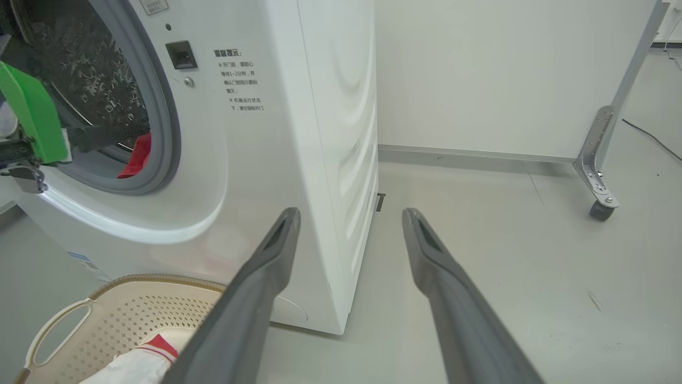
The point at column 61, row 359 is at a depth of 36 centimeters.
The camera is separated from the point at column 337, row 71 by 31 centimeters.
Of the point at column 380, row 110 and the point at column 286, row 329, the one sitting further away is the point at column 380, row 110.
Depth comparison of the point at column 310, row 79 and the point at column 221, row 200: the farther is the point at column 221, row 200.
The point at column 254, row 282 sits 7 centimeters from the camera.
